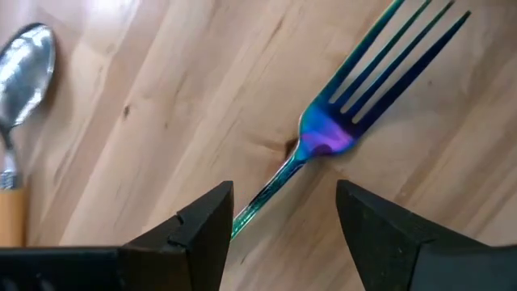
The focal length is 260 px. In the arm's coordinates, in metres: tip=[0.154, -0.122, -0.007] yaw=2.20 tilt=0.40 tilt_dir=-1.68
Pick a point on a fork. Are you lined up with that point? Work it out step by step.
Fork: pixel (326, 136)
Where the gripper would land: (292, 187)
Offset right in the image ~ 0.015 m
Offset up in the image ~ 0.022 m
Image right, in the arm's axes = (cos(yaw), sin(yaw)) = (cos(2.20), sin(2.20)) = (-0.589, 0.808)
Image up, in the arm's axes = (-sin(yaw), cos(yaw)) = (-0.808, -0.589)
Move = offset right * image right + offset up * image up = 0.015 * (-0.589, 0.808) + 0.022 * (-0.808, -0.589) = (-0.027, -0.001) m
New position = tip + move = (0.154, -0.122) + (-0.027, -0.001) = (0.127, -0.123) m
Distance to move = sqrt((-0.027)**2 + (-0.001)**2) = 0.027 m
Lined up (within 0.02 m)? 0.027 >= 0.02, so no
